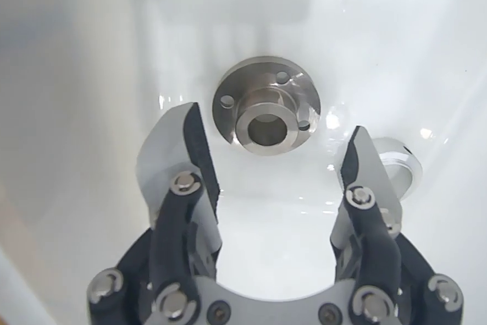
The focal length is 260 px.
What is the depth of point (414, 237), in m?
0.222
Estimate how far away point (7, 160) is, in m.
0.086
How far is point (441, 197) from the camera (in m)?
0.194
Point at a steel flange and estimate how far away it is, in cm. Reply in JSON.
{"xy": [266, 108], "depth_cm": 11.6}
